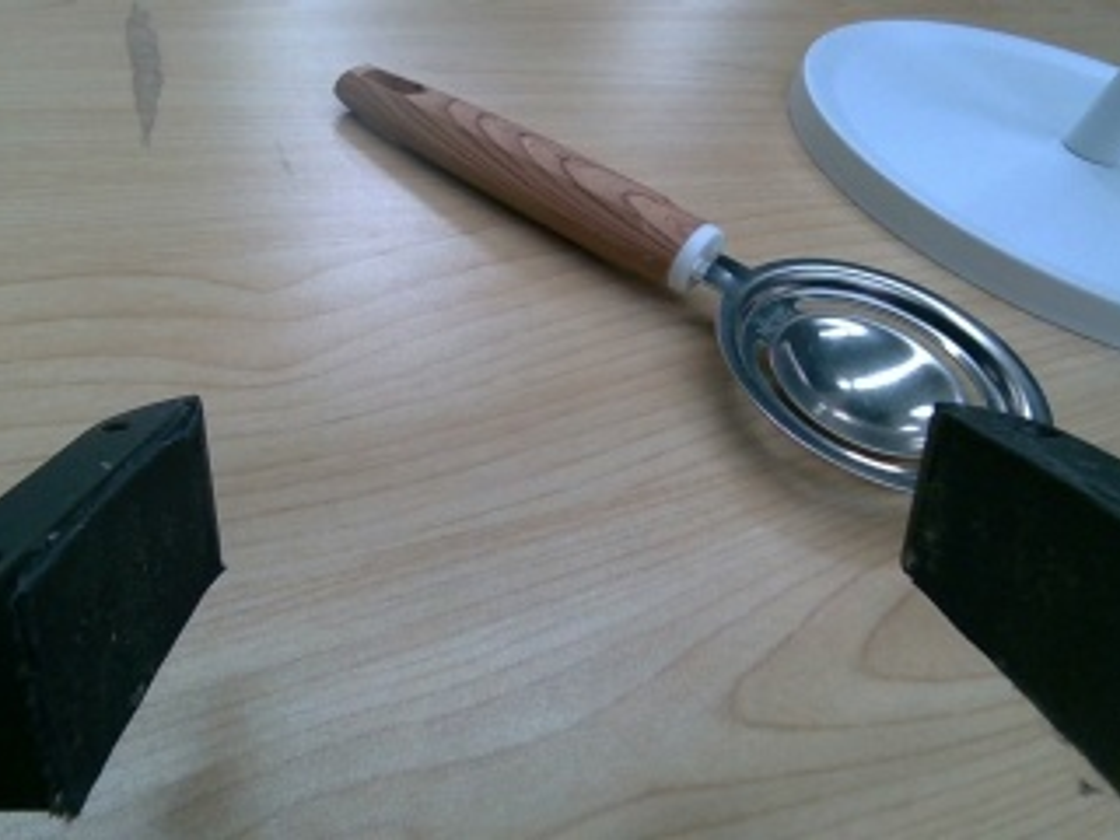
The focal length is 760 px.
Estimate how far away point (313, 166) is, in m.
0.206
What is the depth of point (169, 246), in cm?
17.6
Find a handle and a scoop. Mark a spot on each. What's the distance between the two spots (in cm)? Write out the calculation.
Handle: pixel (589, 201), depth ≈ 18.5 cm
Scoop: pixel (852, 348), depth ≈ 17.1 cm
Offset across the image ≈ 6.8 cm
Depth offset = 18.5 − 17.1 = 1.4 cm
Distance = √(offset across the image² + depth offset²) = √(6.8² + 1.4²) = 6.9 cm
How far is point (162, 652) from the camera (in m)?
0.081
